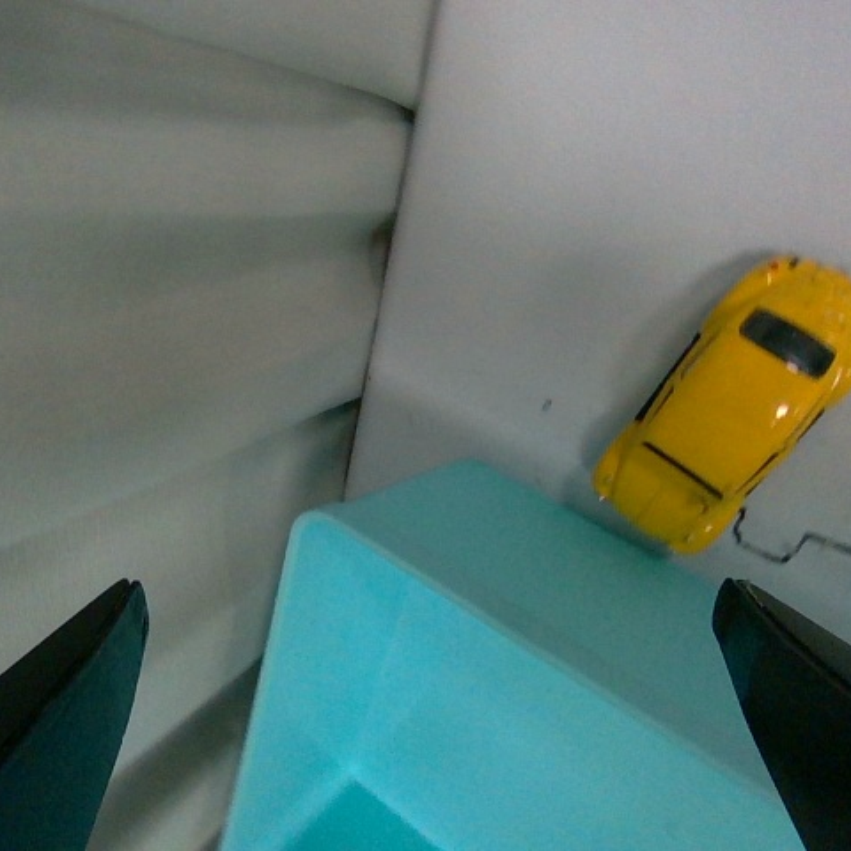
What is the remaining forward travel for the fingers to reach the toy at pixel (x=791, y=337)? Approx. 4.3 in
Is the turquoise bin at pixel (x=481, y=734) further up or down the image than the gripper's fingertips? Down
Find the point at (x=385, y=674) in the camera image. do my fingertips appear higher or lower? Higher
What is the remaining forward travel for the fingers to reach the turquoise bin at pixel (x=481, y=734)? Approx. 5.7 in
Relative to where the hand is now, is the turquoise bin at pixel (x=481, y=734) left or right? Right
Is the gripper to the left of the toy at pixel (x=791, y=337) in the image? Yes
